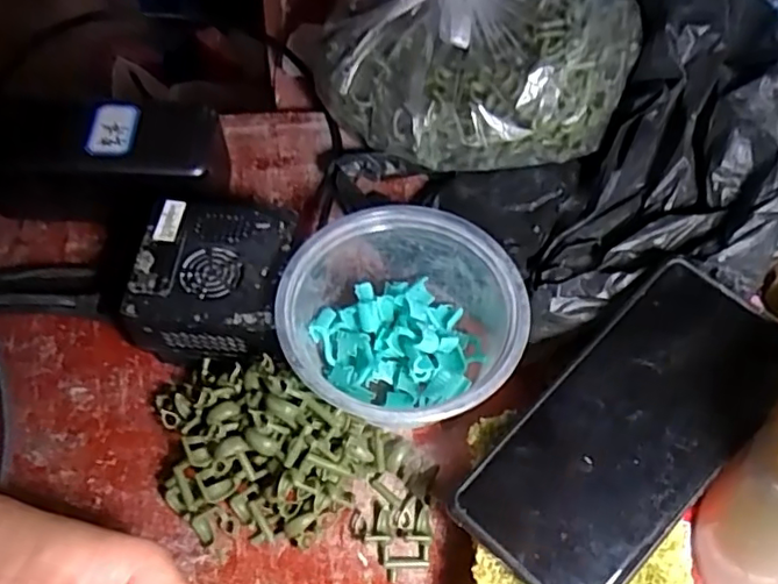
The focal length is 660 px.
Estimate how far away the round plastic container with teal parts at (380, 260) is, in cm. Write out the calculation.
Edges: (274, 317), (530, 317)
Physical size ≈ 13.1 cm
Size in the image = 530 - 274 = 256 px
Distance = focal length · physical size / size in the image = 660 · 13.1 / 256 = 33.8 cm
